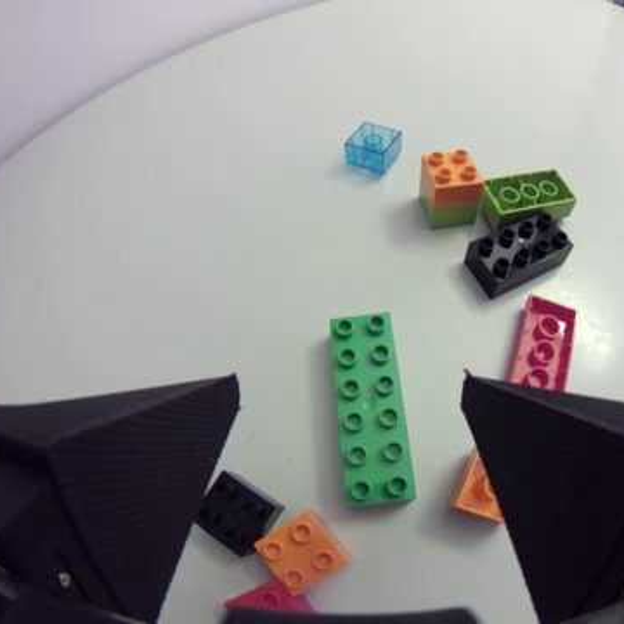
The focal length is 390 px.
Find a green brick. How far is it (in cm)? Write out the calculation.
Pixel: (375, 453)
Endpoints: (337, 414), (402, 405)
Size in pixels = sqrt((402 - 337)**2 + (414 - 405)**2) = 66 px
Physical size ~ 3.0 cm
Distance from the camera = focal length * physical size / size in pixels = 390 * 3.0 / 66 = 17.7 cm
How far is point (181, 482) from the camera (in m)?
0.075
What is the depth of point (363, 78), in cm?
36.3
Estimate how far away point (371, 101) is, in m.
0.338
